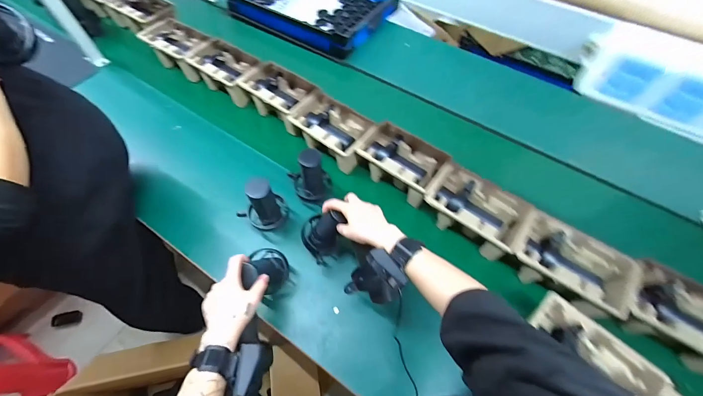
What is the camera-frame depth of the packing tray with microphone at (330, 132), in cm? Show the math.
Edges: (288, 115), (356, 166)
Actual span parallel to the image plane ≈ 24.8 cm
Apparent span = √((356 − 288)² + (166 − 115)²) = 85 px
Focal length ≈ 300 px
Distance = focal length × actual span / apparent span = 300 × 24.8 / 85 = 87.5 cm
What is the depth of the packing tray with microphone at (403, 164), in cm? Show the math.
Edges: (362, 136), (430, 180)
Actual span parallel to the image plane ≈ 22.0 cm
Apparent span = √((430 − 362)² + (180 − 136)²) = 81 px
Distance = focal length × actual span / apparent span = 300 × 22.0 / 81 = 81.5 cm
